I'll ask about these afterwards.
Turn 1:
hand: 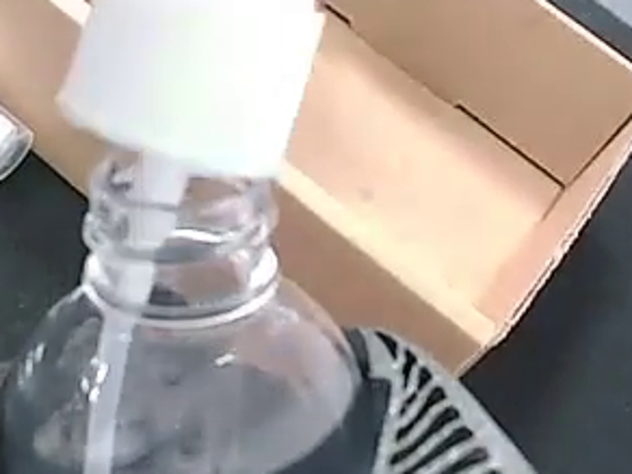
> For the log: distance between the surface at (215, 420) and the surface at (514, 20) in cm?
24.9 cm.
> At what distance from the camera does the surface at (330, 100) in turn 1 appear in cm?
32.4 cm.
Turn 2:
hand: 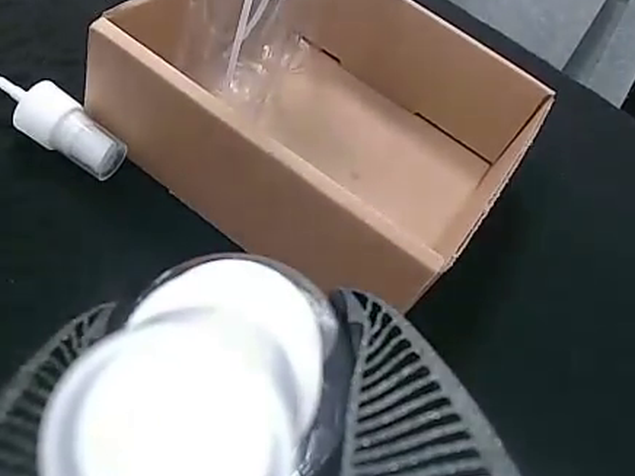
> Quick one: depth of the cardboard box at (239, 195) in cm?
23.5 cm.
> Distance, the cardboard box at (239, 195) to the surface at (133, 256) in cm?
4.4 cm.
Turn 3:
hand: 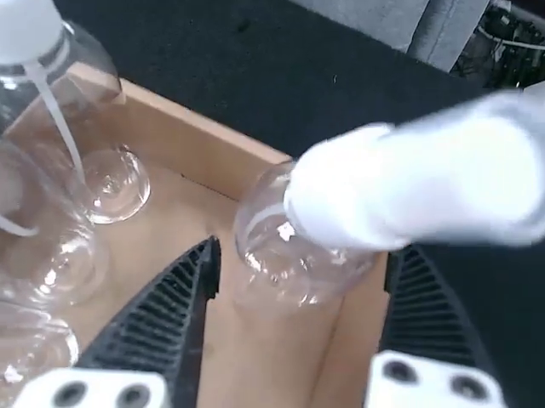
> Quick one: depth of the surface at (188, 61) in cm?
22.4 cm.
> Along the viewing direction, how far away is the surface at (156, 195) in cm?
19.2 cm.
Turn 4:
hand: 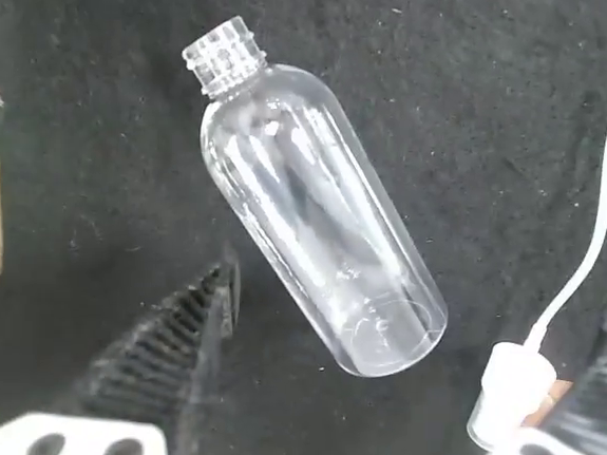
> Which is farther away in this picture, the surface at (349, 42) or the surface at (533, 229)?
The surface at (533, 229).
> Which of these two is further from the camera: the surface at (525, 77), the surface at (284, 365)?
The surface at (284, 365).
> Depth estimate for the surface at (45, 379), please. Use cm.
18.1 cm.
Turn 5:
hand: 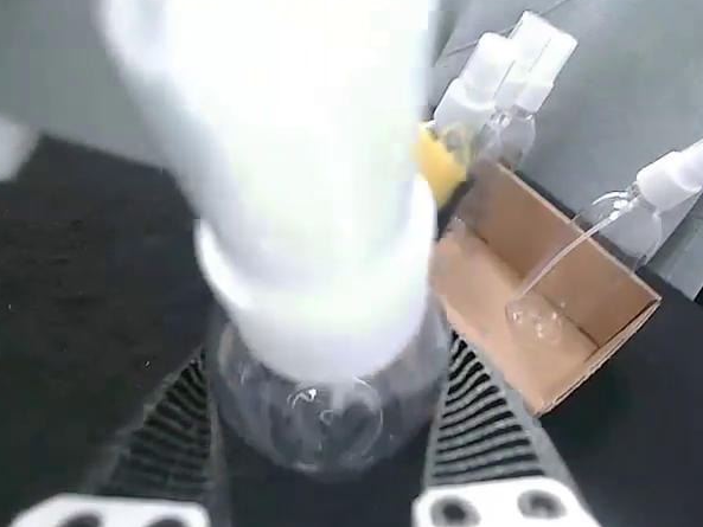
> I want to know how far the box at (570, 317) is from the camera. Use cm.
32.7 cm.
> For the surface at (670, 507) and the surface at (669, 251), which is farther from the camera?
The surface at (669, 251).
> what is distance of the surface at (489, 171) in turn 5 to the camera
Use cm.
33.1 cm.
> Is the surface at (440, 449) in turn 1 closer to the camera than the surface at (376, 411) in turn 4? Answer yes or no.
Yes.
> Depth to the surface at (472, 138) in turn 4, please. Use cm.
17.1 cm.
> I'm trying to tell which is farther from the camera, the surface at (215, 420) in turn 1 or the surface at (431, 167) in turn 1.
The surface at (431, 167) in turn 1.
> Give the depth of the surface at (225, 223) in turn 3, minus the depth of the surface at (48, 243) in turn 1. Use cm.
-5.6 cm.
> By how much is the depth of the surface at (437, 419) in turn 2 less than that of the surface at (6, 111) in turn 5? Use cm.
19.7 cm.
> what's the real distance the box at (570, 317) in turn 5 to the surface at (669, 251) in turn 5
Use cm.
33.8 cm.
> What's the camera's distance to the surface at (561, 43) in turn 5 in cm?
28.1 cm.
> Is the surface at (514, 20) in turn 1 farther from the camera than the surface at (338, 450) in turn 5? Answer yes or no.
Yes.
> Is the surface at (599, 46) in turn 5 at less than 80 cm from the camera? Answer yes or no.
Yes.
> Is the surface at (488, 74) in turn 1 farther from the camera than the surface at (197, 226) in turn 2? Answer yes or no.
Yes.
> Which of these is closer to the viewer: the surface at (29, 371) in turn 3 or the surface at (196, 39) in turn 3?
The surface at (29, 371) in turn 3.
